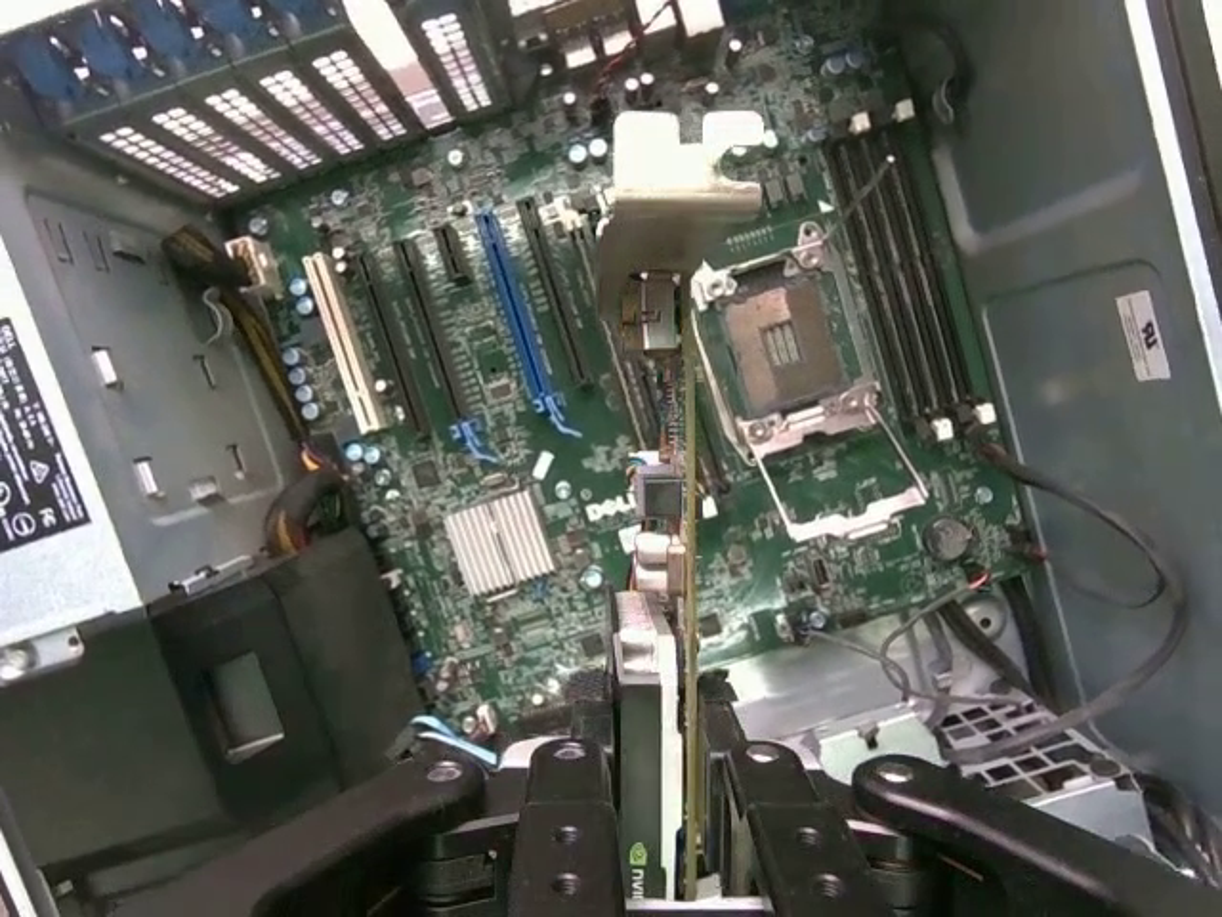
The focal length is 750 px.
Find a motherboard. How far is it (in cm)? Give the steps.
Pixel: (493, 419)
Opposite edges: (344, 456), (955, 268)
Size in the image = sqrt((955 - 344)^2 + (456 - 268)^2) = 639 px
Physical size ≈ 30.5 cm
Distance = focal length * physical size / size in the image = 750 * 30.5 / 639 = 35.8 cm
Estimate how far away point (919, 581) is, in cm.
37.1
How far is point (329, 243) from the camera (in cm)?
35.7
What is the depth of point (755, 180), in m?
0.351
